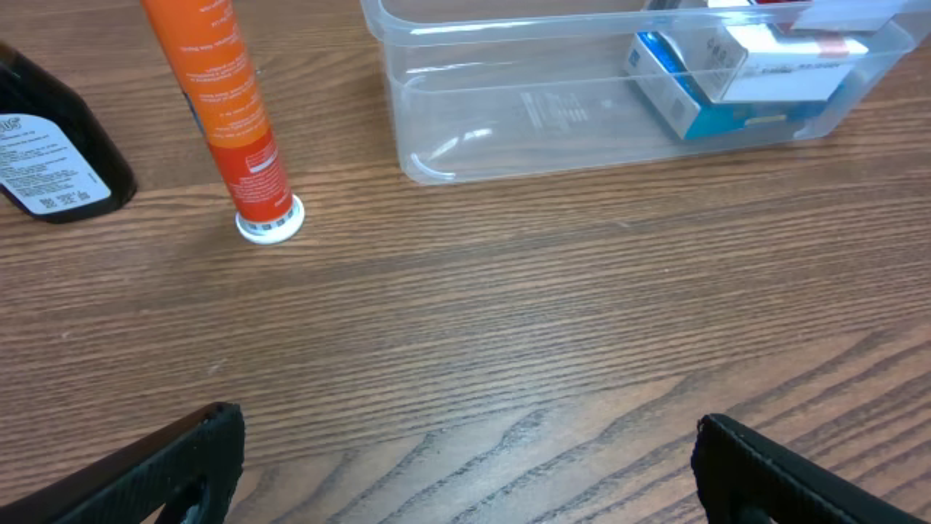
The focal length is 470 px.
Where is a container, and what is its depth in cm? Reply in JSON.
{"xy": [518, 101], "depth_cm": 22.9}
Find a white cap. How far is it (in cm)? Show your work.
Pixel: (272, 232)
Edge pixels: (242, 233), (304, 213)
Size in the image = √((304 - 242)² + (233 - 213)²) = 65 px
Real size ≈ 3.2 cm
Distance = focal length · real size / size in the image = 470 · 3.2 / 65 = 23.1 cm
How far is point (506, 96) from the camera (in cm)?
22.6
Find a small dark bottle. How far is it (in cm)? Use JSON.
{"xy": [66, 173], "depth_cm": 22.3}
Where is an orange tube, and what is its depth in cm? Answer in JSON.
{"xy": [195, 24], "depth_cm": 15.5}
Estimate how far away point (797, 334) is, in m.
0.228
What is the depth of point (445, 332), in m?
0.219
